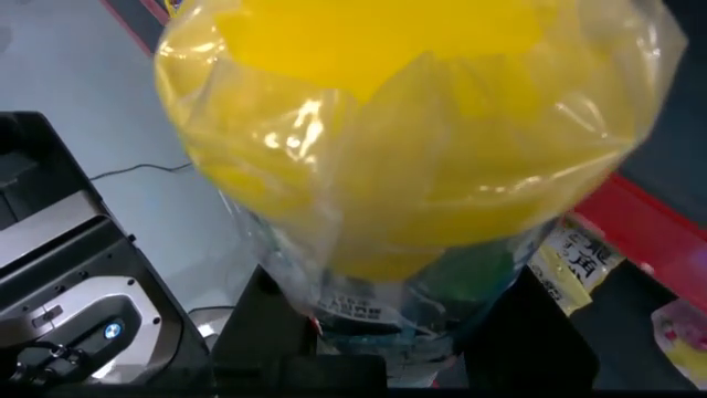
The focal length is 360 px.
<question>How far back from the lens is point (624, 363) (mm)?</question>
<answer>544 millimeters.</answer>
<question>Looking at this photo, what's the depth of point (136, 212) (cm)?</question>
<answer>135.6 centimeters.</answer>
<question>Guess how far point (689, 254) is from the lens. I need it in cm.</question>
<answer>21.4 centimeters.</answer>
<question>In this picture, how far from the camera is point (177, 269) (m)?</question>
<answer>1.241 meters.</answer>
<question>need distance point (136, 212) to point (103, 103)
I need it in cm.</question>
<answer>68.9 centimeters.</answer>
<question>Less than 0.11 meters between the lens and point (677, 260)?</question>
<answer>No.</answer>
